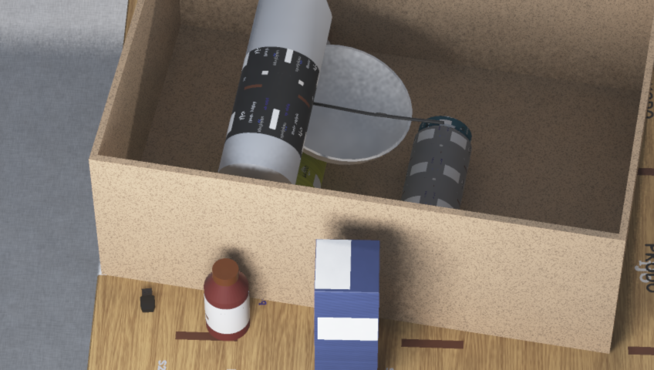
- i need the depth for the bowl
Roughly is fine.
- approx. 3.3 m
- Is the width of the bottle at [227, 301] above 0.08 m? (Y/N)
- N
